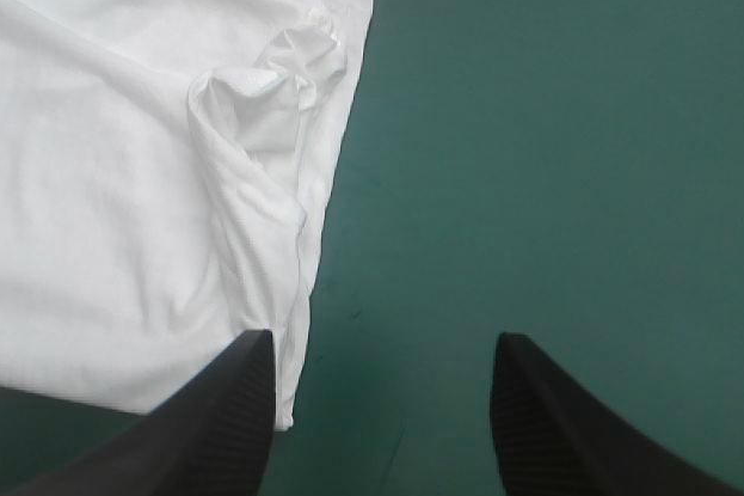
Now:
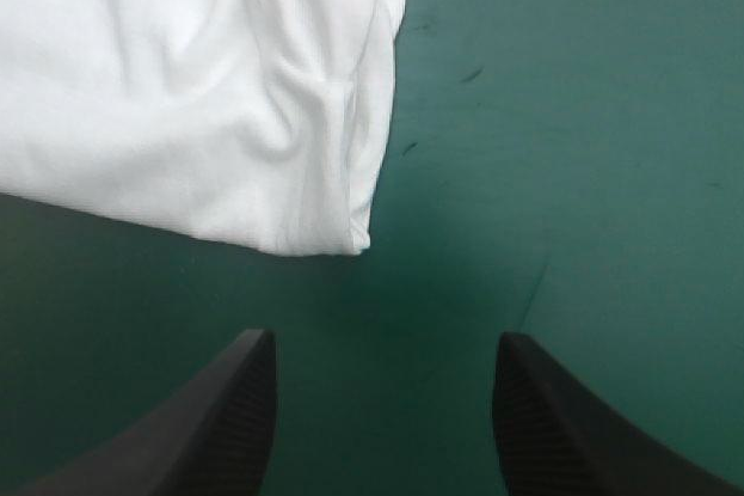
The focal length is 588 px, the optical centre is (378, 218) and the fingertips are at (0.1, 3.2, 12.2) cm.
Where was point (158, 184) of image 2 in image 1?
[162, 390]
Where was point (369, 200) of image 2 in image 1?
[293, 394]
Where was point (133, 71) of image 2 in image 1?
[150, 320]
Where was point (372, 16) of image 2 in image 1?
[297, 287]
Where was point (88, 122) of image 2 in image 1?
[120, 352]
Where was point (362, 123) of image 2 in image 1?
[290, 346]
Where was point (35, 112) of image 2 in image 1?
[85, 347]
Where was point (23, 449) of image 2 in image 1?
out of view
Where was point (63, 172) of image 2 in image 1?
[102, 385]
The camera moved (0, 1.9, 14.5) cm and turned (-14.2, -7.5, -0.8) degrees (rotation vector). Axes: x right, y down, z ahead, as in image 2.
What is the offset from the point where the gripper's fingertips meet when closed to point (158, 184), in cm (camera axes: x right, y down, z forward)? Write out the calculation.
Same point in image 1: (162, 390)
Lens distortion: small
With the camera's turn undone = (162, 390) rotated by (14.2, 7.5, 0.8) degrees = (251, 234)
Shift in x = 251 - 158 = 93 px
Pixels from centre = 251 - 378 = -127 px
Depth = (focal length * move right - pixels from centre * move ahead) / shift = (588 * 0 - (-127) * 14.5) / 93 = (0 - (-1841.5)) / 93 = 1841.5 / 93 = 19.8 cm
Right of the camera = (x - centre x) * depth / focal length = (158 - 378) * 19.8 / 588 = -7.4 cm
Down from the camera = (y - centre y) * depth / focal length = (184 - 218) * 19.8 / 588 = -1.1 cm
From the fingertips = (right, down, depth) - fingertips = (-7.4, -1.1, 19.8) - (0.1, 3.2, 12.2) = (-7.5, -4.3, 7.6) cm
Would the fingertips close on that exact spot? no
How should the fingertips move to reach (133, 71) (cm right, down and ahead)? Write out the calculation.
Same point in image 1: (150, 320)
Lens distortion: small
With the camera's turn undone = (150, 320) rotated by (14.2, 7.5, 0.8) degrees = (237, 169)
Shift in x = 237 - 133 = 104 px
Pixels from centre = 237 - 378 = -141 px
Depth = (focal length * move right - pixels from centre * move ahead) / shift = (588 * 0 - (-141) * 14.5) / 104 = (0 - (-2044.5)) / 104 = 2044.5 / 104 = 19.7 cm
Right of the camera = (x - centre x) * depth / focal length = (133 - 378) * 19.7 / 588 = -8.2 cm
Down from the camera = (y - centre y) * depth / focal length = (71 - 218) * 19.7 / 588 = -4.9 cm
From the fingertips = (right, down, depth) - fingertips = (-8.2, -4.9, 19.7) - (0.1, 3.2, 12.2) = (-8.3, -8.1, 7.5) cm
Would the fingertips close on that exact spot? no
